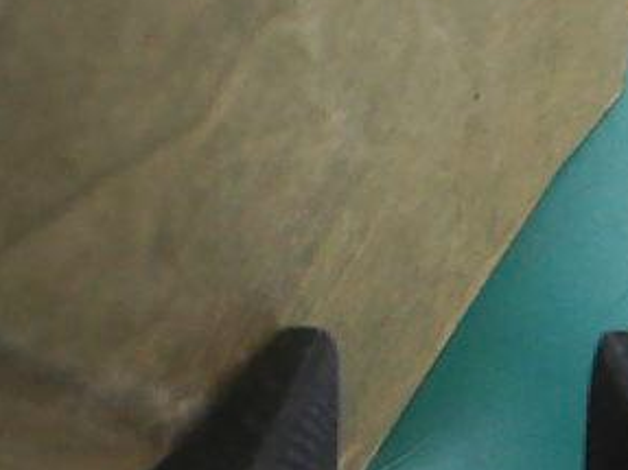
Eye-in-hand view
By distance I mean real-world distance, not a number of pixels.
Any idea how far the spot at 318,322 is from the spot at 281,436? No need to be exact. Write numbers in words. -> Four centimetres
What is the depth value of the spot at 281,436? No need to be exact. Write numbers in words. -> Ten centimetres
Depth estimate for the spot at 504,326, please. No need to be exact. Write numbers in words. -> Twenty-three centimetres
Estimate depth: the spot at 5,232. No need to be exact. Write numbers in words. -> Eight centimetres
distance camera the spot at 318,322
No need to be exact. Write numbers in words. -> Thirteen centimetres
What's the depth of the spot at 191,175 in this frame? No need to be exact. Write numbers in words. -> Nine centimetres
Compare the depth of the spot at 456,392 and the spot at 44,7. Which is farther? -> The spot at 456,392
